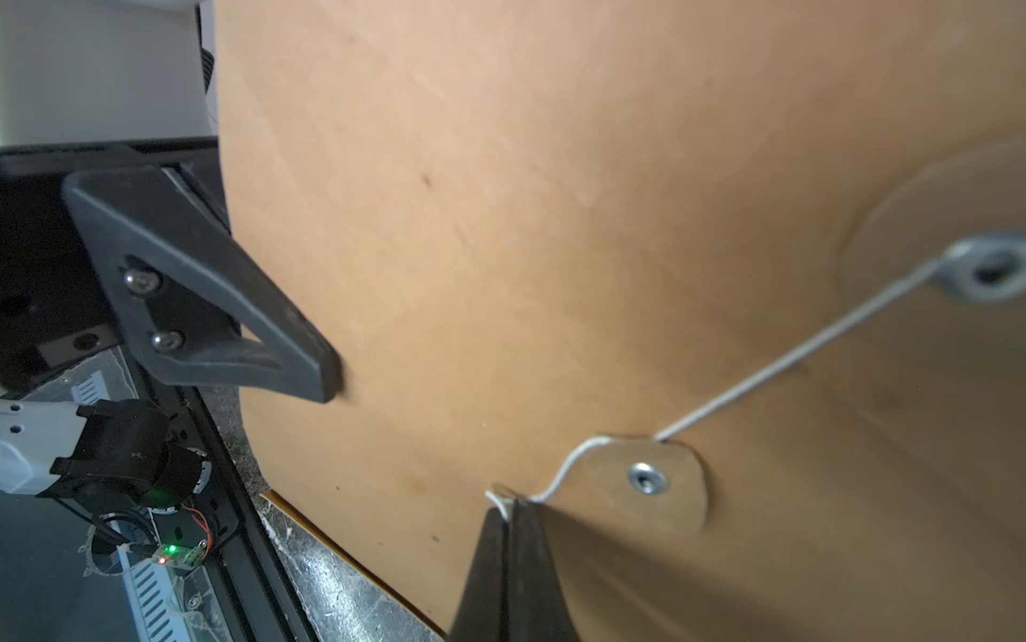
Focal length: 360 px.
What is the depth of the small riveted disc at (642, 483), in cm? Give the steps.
True size ≈ 2.2 cm
Endpoints: (587, 477), (705, 491)
Size in pixels = √((705 − 587)² + (491 − 477)²) = 119 px
Distance = focal length × true size / size in pixels = 360 × 2.2 / 119 = 6.7 cm
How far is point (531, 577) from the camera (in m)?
0.068
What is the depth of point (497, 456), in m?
0.087
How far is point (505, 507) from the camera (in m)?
0.090
